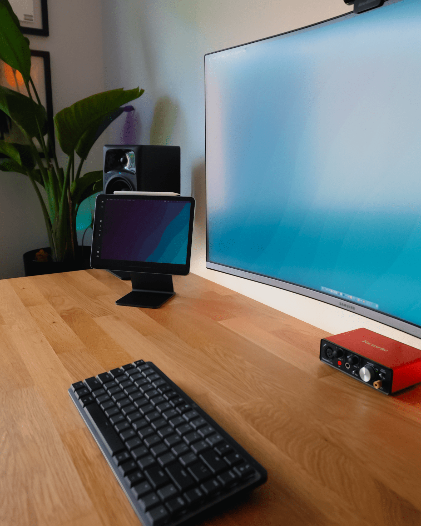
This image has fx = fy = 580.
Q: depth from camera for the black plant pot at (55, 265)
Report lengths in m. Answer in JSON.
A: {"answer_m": 2.01}
